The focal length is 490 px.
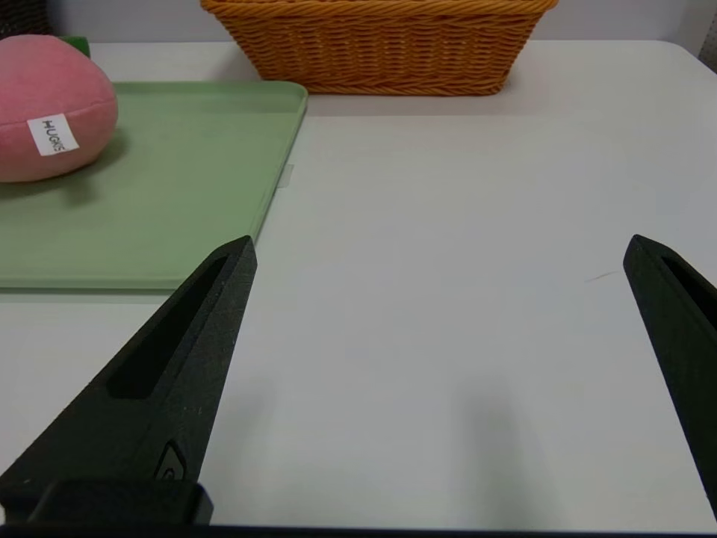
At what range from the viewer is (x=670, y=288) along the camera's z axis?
9.2cm

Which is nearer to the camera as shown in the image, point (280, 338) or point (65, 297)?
point (280, 338)

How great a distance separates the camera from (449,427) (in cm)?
20.0

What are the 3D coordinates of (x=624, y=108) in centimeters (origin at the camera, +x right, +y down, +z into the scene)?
(23.5, -14.2, 41.0)

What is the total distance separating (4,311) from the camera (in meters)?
0.270

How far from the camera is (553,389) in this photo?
209mm

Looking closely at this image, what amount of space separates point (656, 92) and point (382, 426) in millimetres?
424

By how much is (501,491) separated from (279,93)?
38.8 cm

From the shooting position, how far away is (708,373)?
78mm

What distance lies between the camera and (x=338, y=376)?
224 mm

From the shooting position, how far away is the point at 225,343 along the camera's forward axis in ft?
0.336

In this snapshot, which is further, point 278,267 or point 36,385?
point 278,267

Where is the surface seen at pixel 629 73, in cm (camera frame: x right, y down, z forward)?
(27.4, -19.8, 46.8)

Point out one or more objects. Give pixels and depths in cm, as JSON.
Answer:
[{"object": "tray", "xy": [139, 193], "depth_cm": 34.5}, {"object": "pink plush peach", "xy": [11, 107], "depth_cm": 30.5}]

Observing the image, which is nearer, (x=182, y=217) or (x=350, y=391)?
(x=350, y=391)

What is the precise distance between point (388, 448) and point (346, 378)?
0.039 meters

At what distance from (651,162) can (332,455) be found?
1.026ft

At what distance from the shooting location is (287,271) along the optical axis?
280 mm
